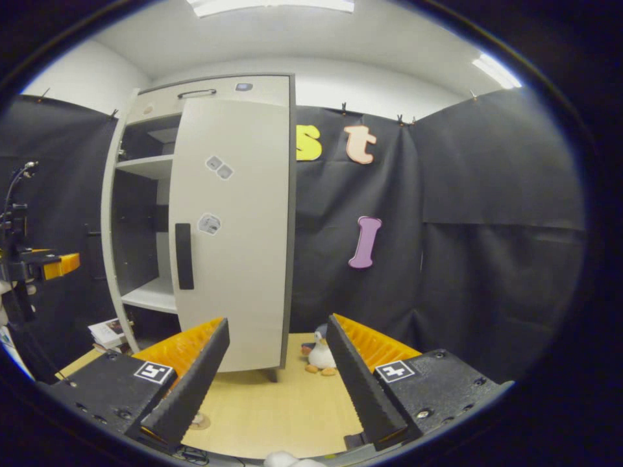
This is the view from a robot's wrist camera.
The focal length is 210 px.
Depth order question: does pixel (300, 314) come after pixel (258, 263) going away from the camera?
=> yep
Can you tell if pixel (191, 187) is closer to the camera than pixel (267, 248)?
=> yep
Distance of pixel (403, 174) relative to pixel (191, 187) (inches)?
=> 44.5
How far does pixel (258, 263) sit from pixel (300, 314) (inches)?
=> 28.0
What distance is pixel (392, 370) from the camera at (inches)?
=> 2.8
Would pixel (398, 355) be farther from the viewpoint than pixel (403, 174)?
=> nope
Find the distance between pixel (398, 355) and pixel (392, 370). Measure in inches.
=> 0.7
